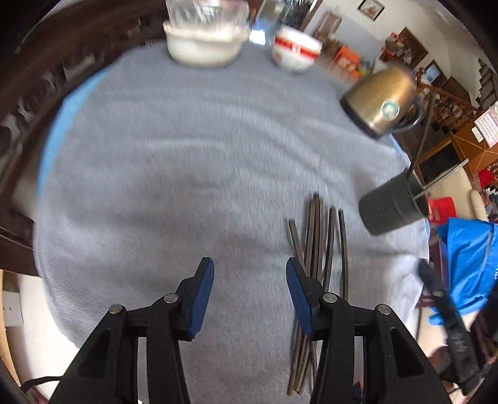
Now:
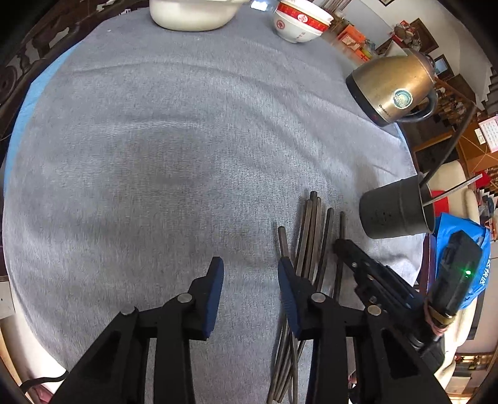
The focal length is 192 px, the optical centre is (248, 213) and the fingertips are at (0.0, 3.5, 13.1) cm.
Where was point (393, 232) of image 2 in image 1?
[391, 224]
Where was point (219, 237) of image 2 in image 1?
[241, 229]
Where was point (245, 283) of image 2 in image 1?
[264, 268]
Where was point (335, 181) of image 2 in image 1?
[335, 186]
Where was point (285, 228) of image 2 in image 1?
[294, 222]
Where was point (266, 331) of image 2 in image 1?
[284, 313]
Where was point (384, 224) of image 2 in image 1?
[381, 218]
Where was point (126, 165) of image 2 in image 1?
[162, 172]
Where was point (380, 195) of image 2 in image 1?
[376, 195]
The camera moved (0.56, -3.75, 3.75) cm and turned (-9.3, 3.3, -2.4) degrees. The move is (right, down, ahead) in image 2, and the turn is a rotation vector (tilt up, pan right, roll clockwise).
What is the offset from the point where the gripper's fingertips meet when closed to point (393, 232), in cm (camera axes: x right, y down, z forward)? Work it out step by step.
Same point in image 1: (391, 224)
Lens distortion: significant, but it mostly cancels in the depth
Without the rotation = (391, 224) rotated by (9.3, -3.3, 2.4) degrees = (375, 198)
Shift in y = 198 − 232 = -34 px
Pixels from centre = 198 − 213 = -15 px
Depth = (focal length × move down − pixels from centre × move ahead) / shift = (192 × (-3.75) − (-15) × 3.75) / (-34) = (-720 − (-56.25)) / (-34) = -663.75 / (-34) = 19.5 cm
Right of the camera ≈ 18.9 cm
Down from the camera ≈ 2.4 cm
Offset = (right, down, depth) − fingertips = (18.9, 2.4, 19.5) − (0.0, 3.5, 13.1) = (18.9, -1.1, 6.4) cm
Is that point where the fingertips would close? no
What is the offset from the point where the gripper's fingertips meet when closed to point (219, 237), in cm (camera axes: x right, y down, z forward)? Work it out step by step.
Same point in image 1: (241, 229)
Lens distortion: small
Without the rotation = (241, 229) rotated by (9.3, -3.3, 2.4) degrees = (230, 197)
Shift in y = 197 − 237 = -40 px
Pixels from centre = 197 − 213 = -16 px
Depth = (focal length × move down − pixels from centre × move ahead) / shift = (192 × (-3.75) − (-16) × 3.75) / (-40) = (-720 − (-60)) / (-40) = -660 / (-40) = 16.5 cm
Right of the camera = (x − centre x) × depth / focal length = (219 − 248) × 16.5 / 192 = -2.5 cm
Down from the camera = (y − centre y) × depth / focal length = (237 − 213) × 16.5 / 192 = 2.1 cm
Offset = (right, down, depth) − fingertips = (-2.5, 2.1, 16.5) − (0.0, 3.5, 13.1) = (-2.5, -1.4, 3.4) cm
Is that point where the fingertips would close? no
